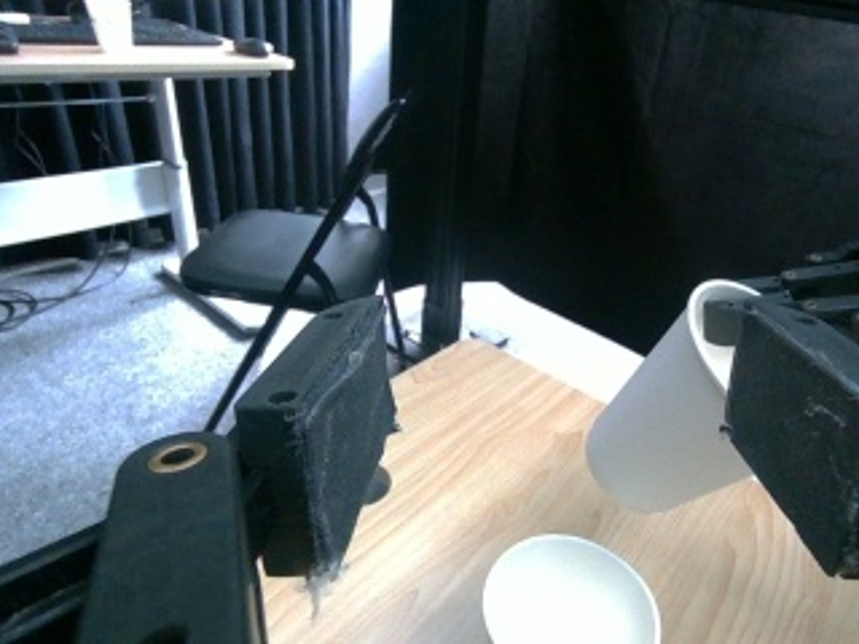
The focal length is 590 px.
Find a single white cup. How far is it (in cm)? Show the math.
Position in the image: (570, 597)
Edges: (484, 588), (648, 588)
Apparent size = 648 - 484 = 164 px
True size ≈ 8.5 cm
Depth = focal length · true size / apparent size = 590 · 8.5 / 164 = 30.6 cm
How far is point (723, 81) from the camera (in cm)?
115.4
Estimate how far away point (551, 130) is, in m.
1.441
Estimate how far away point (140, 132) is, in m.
1.821
